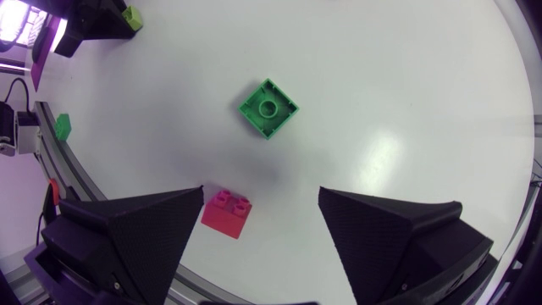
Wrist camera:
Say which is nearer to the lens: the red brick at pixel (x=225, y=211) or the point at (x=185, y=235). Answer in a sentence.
Out of the red brick at pixel (x=225, y=211) and the point at (x=185, y=235), closest to the camera is the point at (x=185, y=235).

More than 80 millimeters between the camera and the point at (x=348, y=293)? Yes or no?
Yes

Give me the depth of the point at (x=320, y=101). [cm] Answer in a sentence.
Relative to the camera, the point at (x=320, y=101) sits at a depth of 15.1 centimeters.

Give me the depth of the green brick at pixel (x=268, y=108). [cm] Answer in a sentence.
The distance from the camera to the green brick at pixel (x=268, y=108) is 14.3 centimeters.

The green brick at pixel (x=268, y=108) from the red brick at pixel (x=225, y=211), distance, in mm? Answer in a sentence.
The Euclidean distance from the green brick at pixel (x=268, y=108) to the red brick at pixel (x=225, y=211) measures 83 millimeters.

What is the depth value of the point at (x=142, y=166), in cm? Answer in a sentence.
The point at (x=142, y=166) lies at roughly 17.2 centimeters from the camera.

